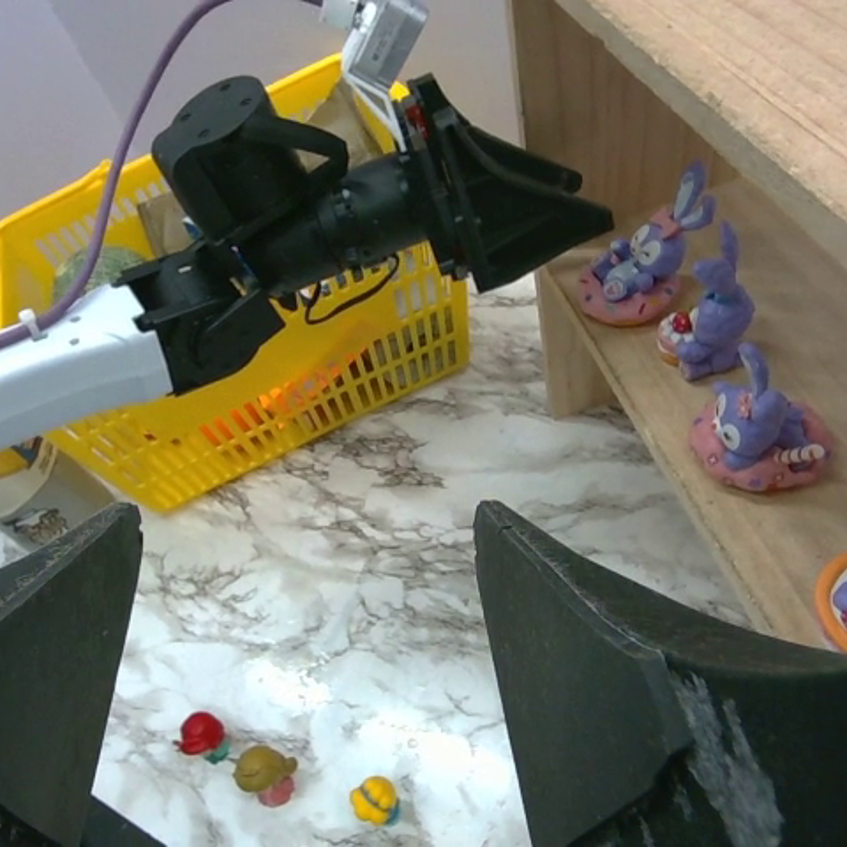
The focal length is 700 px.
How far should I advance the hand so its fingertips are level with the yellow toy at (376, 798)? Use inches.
The axial distance from the jaws to the yellow toy at (376, 798) is 1.2 in.

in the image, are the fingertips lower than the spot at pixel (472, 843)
No.

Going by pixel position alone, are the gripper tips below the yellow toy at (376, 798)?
No.

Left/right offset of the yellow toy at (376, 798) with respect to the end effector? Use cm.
To line the gripper up with the yellow toy at (376, 798), it needs to move 3.7 cm right.

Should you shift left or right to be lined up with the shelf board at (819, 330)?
The side of the gripper that the shelf board at (819, 330) is on is the right.

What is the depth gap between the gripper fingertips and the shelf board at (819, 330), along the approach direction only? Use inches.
The shelf board at (819, 330) lies ahead of the gripper tips, along the gripper axis, by 8.7 in.

